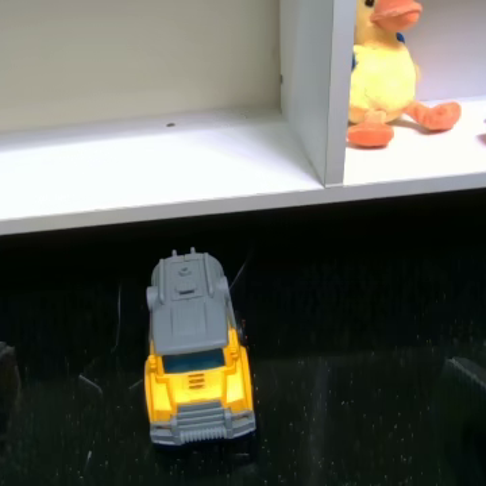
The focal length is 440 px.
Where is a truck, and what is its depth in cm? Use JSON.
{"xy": [196, 366], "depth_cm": 22.9}
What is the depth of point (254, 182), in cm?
30.1
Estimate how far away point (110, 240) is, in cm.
44.1
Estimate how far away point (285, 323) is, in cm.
32.0
